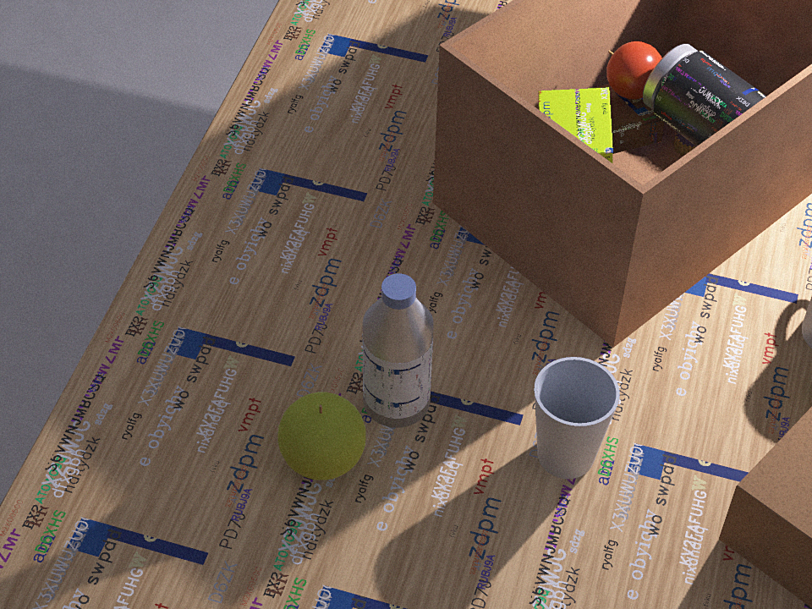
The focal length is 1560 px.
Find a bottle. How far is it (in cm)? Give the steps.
Position in the image: (397, 354)
Edges: (363, 350), (431, 350)
Size in the image = 431 - 363 = 68 px
Actual size: about 6.2 cm
Distance from the camera = focal length * actual size / size in the image = 1560 * 6.2 / 68 = 142.2 cm
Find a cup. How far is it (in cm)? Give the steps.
Position in the image: (573, 403)
Edges: (577, 357), (577, 477)
Size in the image = 477 - 357 = 120 px
Actual size: about 11.5 cm
Distance from the camera = focal length * actual size / size in the image = 1560 * 11.5 / 120 = 149.5 cm
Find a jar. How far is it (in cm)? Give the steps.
Position in the image: (697, 93)
Edges: (674, 129), (722, 65)
Size in the image = sqrt((722 - 674)^2 + (129 - 65)^2) = 80 px
Actual size: about 7.9 cm
Distance from the camera = focal length * actual size / size in the image = 1560 * 7.9 / 80 = 154.1 cm
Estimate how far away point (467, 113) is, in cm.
150.9
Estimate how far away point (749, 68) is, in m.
1.729
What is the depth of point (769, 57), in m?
1.697
